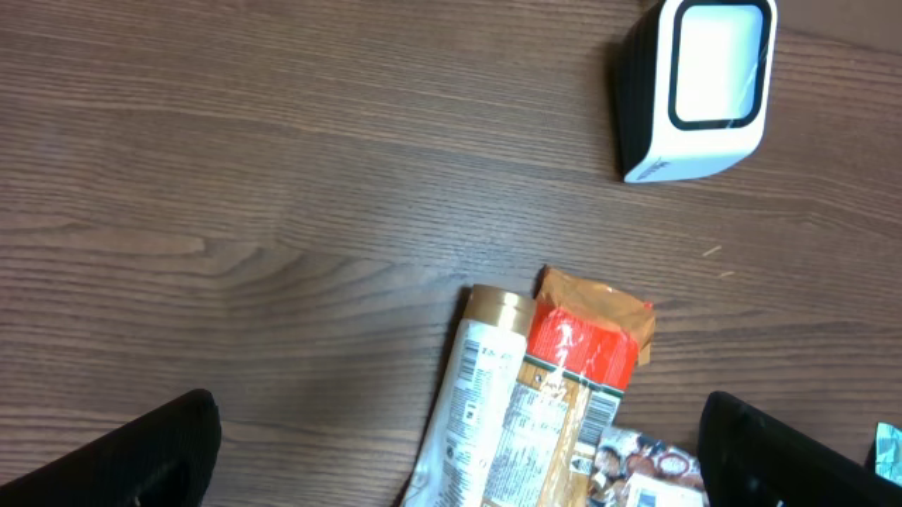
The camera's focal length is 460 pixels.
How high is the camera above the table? 0.342 m.
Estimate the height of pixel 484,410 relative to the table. 0.041 m.
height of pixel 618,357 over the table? 0.028 m.
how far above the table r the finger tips 0.246 m.
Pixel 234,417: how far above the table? 0.000 m.
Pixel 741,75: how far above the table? 0.077 m.
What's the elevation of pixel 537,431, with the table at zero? 0.035 m.
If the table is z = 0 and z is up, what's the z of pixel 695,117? 0.068 m.
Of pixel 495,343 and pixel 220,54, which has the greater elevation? Pixel 495,343.
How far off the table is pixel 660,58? 0.079 m.
